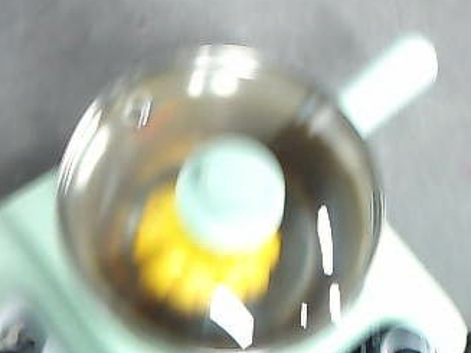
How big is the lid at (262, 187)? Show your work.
True size ≈ 14.9 cm
Edge pixels: (77, 265), (364, 145)
Size in pixels = √((364 − 77)² + (265 − 145)²) = 311 px
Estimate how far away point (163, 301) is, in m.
0.308
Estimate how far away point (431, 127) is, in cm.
49.9
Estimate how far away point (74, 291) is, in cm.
37.4
